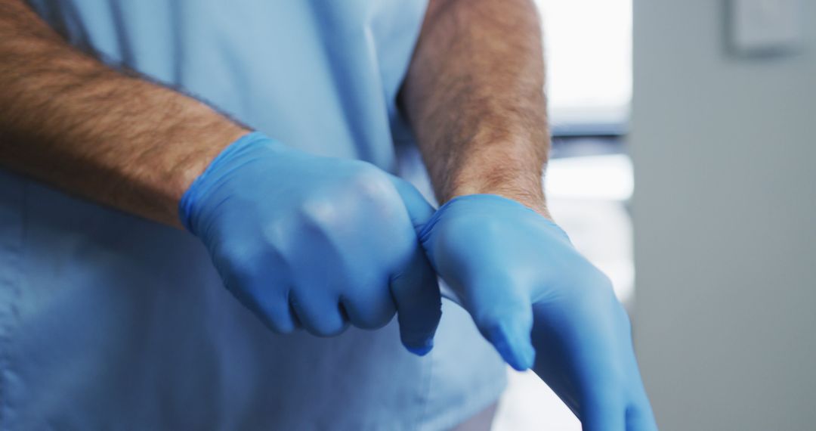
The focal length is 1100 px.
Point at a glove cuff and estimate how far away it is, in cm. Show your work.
Position in the image: (216, 174)
Opposite edges: (179, 218), (256, 131)
Span in the image = √((256 − 179)² + (218 − 131)²) = 116 px
True span ≈ 7.1 cm
Depth = focal length × true span ÷ span in the image = 1100 × 7.1 ÷ 116 = 67.3 cm
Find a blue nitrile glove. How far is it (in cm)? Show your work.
Position in the image: (314, 240)
Opposite edges: (196, 178), (439, 311)
Span in the image = √((439 − 196)² + (311 − 178)²) = 277 px
True span ≈ 15.9 cm
Depth = focal length × true span ÷ span in the image = 1100 × 15.9 ÷ 277 = 63.1 cm
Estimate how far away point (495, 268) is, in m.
0.583
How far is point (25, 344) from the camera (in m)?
0.715
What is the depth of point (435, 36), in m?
0.863
